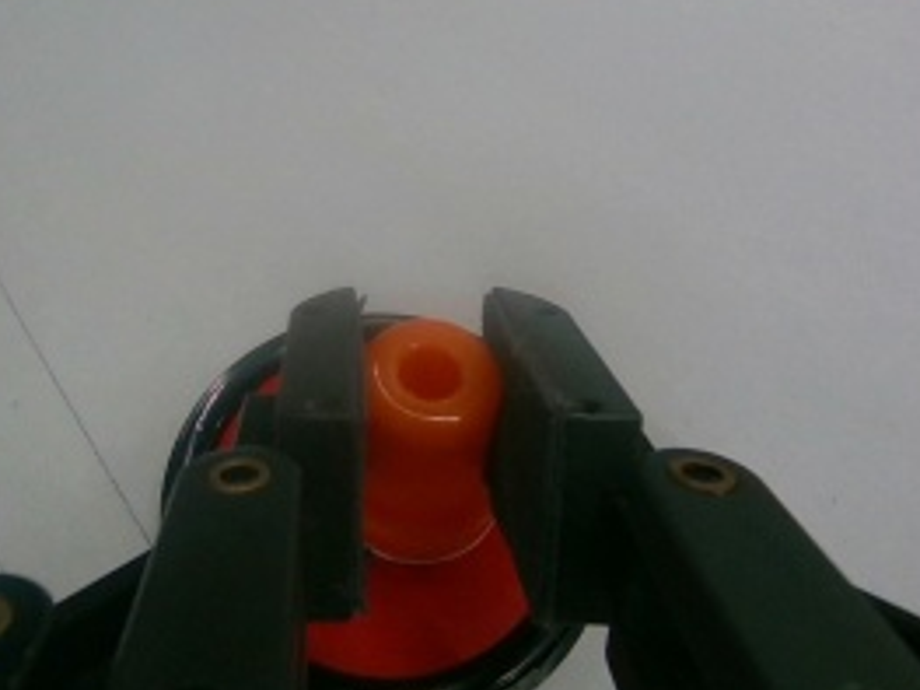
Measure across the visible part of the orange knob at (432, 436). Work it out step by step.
True size ≈ 3.0 cm
Edge pixels: (429, 562), (435, 321)
Size in pixels = √((435 - 429)² + (562 - 321)²) = 241 px
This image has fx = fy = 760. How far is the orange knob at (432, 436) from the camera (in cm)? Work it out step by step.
Depth = focal length × true size / size in pixels = 760 × 3.0 / 241 = 9.5 cm
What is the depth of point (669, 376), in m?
0.15
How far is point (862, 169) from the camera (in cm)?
18.4
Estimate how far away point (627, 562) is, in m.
0.07
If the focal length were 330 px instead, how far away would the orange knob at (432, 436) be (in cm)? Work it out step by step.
Depth = focal length × true size / size in pixels = 330 × 3.0 / 241 = 4.1 cm
